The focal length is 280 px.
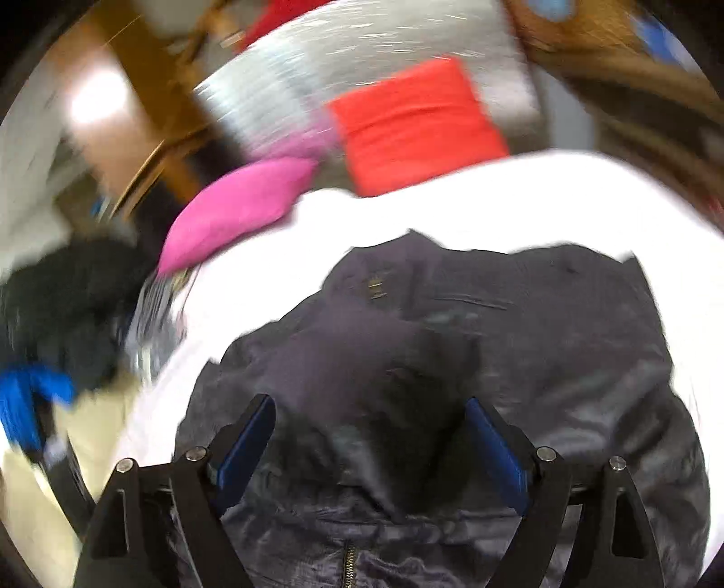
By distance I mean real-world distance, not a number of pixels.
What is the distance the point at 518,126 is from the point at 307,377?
0.917 meters

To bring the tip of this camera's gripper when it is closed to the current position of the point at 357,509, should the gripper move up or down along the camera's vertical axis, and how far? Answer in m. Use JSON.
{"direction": "down", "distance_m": 0.092}

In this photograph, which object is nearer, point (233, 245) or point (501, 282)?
point (501, 282)

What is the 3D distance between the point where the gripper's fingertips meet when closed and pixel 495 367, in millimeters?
113

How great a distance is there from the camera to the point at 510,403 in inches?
6.66

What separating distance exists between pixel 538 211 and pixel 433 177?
0.310m

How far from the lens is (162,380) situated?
0.503 m

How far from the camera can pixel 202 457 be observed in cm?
6.6

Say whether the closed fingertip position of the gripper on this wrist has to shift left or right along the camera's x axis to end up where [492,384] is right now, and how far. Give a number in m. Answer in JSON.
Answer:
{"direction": "right", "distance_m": 0.090}

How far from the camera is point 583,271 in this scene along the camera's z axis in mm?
192

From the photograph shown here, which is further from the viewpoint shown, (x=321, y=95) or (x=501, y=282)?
(x=321, y=95)

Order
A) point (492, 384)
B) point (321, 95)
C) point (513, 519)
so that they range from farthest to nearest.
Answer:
point (321, 95), point (492, 384), point (513, 519)

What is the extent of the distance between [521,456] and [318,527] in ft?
0.569

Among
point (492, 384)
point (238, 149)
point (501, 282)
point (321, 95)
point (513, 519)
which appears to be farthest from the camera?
point (238, 149)

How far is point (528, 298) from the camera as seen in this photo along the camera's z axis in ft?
0.692

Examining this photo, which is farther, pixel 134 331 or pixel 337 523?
pixel 134 331

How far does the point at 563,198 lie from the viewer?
0.317m

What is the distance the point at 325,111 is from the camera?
681 millimetres

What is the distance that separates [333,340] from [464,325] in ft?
0.372

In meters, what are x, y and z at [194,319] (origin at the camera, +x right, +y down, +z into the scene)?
(-0.425, 0.002, 0.593)

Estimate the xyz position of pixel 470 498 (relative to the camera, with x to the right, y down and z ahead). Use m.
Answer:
(0.065, 0.113, 0.140)

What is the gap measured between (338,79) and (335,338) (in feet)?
2.730

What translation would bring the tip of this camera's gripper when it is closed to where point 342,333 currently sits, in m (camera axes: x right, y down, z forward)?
(-0.018, -0.026, 0.063)

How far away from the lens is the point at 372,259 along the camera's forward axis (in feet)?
1.180

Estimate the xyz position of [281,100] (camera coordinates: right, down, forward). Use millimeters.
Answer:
(-270, -686, 647)

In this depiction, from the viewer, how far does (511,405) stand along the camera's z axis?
0.551 feet

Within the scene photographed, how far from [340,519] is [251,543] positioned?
10.2cm
